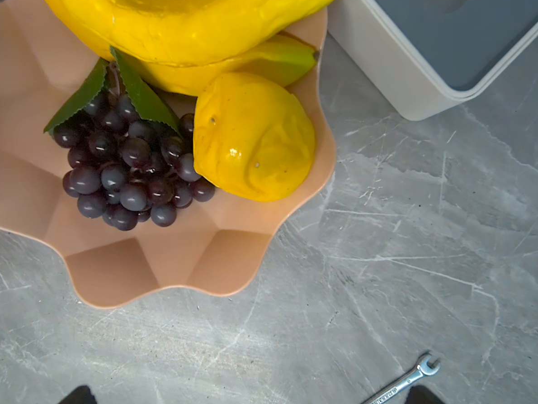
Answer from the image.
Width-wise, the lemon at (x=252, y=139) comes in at eight centimetres.
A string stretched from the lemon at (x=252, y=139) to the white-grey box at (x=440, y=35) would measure fifteen centimetres.
